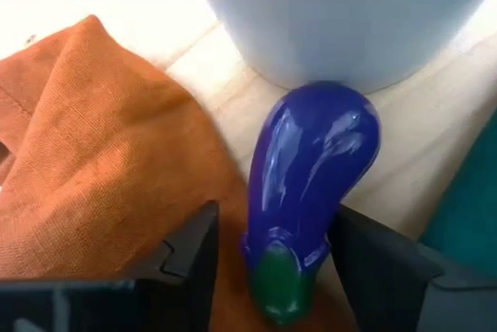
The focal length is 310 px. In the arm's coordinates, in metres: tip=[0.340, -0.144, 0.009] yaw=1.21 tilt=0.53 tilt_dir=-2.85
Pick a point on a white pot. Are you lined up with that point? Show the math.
White pot: pixel (338, 27)
Going straight down, the gripper lands at: (270, 215)
Offset right in the picture ~ 0.024 m
Offset up in the picture ~ 0.046 m
Picture right, in the arm's axes = (cos(yaw), sin(yaw)) = (cos(1.21), sin(1.21)) = (0.353, 0.936)
Picture up, in the arm's axes = (-sin(yaw), cos(yaw)) = (-0.936, 0.353)
Move = offset right * picture right + offset up * picture up = 0.024 * (0.353, 0.936) + 0.046 * (-0.936, 0.353) = (-0.035, 0.039) m
New position = tip + move = (0.340, -0.144) + (-0.035, 0.039) = (0.305, -0.105) m
Length of the move = sqrt((-0.035)**2 + 0.039**2) = 0.052 m
Lined up (within 0.02 m)? 0.052 >= 0.02, so no
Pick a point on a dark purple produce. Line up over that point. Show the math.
Dark purple produce: pixel (313, 179)
Going straight down, the gripper lands at: (270, 215)
Offset right in the picture ~ 0.018 m
Offset up in the picture ~ 0.013 m
Picture right, in the arm's axes = (cos(yaw), sin(yaw)) = (cos(1.21), sin(1.21)) = (0.353, 0.936)
Picture up, in the arm's axes = (-sin(yaw), cos(yaw)) = (-0.936, 0.353)
Move = offset right * picture right + offset up * picture up = 0.018 * (0.353, 0.936) + 0.013 * (-0.936, 0.353) = (-0.006, 0.021) m
New position = tip + move = (0.340, -0.144) + (-0.006, 0.021) = (0.334, -0.123) m
Length of the move = sqrt((-0.006)**2 + 0.021**2) = 0.022 m
Lined up to begin with (within 0.02 m)? 0.022 >= 0.02, so no
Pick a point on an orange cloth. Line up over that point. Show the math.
Orange cloth: pixel (81, 160)
Going straight down, the gripper lands at: (270, 215)
Offset right in the picture ~ -0.050 m
Offset up in the picture ~ 0.019 m
Picture right, in the arm's axes = (cos(yaw), sin(yaw)) = (cos(1.21), sin(1.21)) = (0.353, 0.936)
Picture up, in the arm's axes = (-sin(yaw), cos(yaw)) = (-0.936, 0.353)
Move = offset right * picture right + offset up * picture up = -0.050 * (0.353, 0.936) + 0.019 * (-0.936, 0.353) = (-0.035, -0.040) m
New position = tip + move = (0.340, -0.144) + (-0.035, -0.040) = (0.305, -0.184) m
Length of the move = sqrt((-0.035)**2 + (-0.040)**2) = 0.053 m
Lined up to begin with (within 0.02 m)? 0.053 >= 0.02, so no
